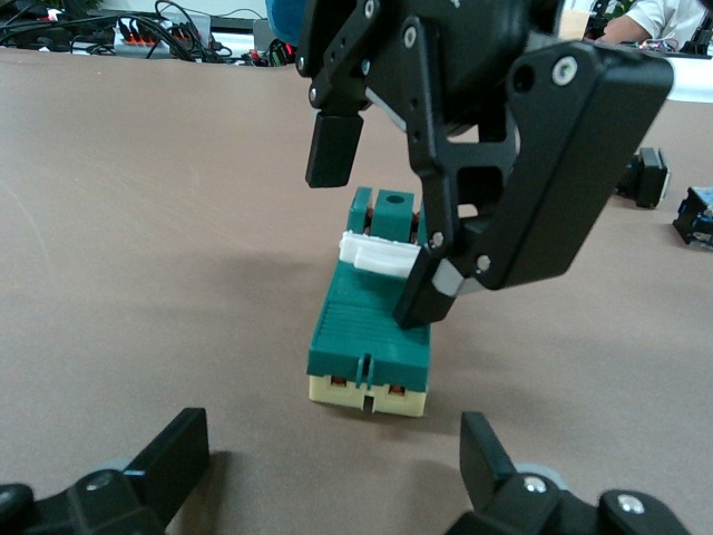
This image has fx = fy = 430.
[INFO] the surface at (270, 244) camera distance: 0.26 meters
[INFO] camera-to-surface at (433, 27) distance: 0.12 meters
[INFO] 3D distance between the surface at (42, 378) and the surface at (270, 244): 0.13 meters
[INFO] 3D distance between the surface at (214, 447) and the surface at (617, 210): 0.33 meters
